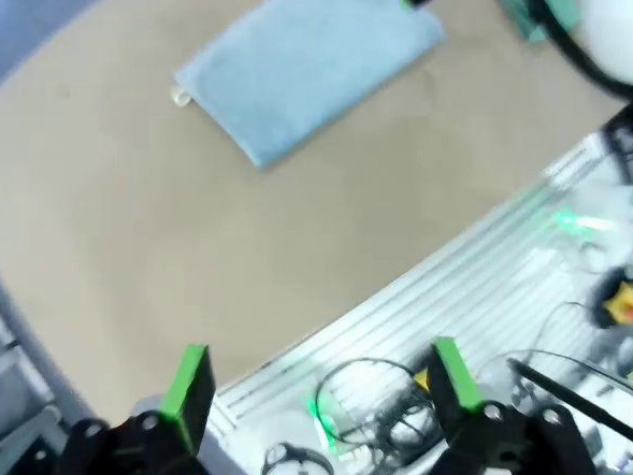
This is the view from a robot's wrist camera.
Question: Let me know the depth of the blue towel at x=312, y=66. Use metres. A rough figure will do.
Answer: Around 0.50 m.

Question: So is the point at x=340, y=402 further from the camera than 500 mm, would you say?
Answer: Yep.

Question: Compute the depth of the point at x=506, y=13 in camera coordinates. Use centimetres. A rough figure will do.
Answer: 53 cm from the camera.

